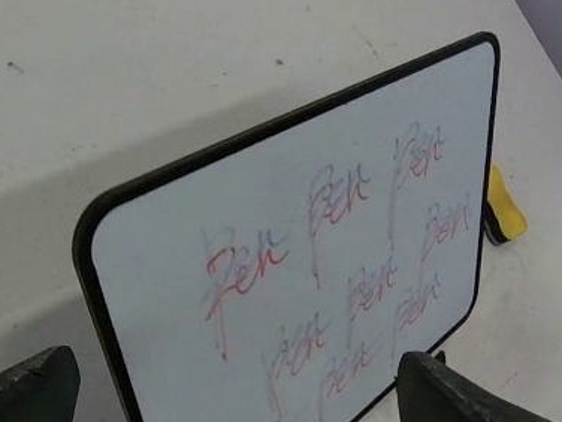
Q: Robot self-check: advance 2 inches in gripper direction; still short of the whiteboard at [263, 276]?
A: Yep.
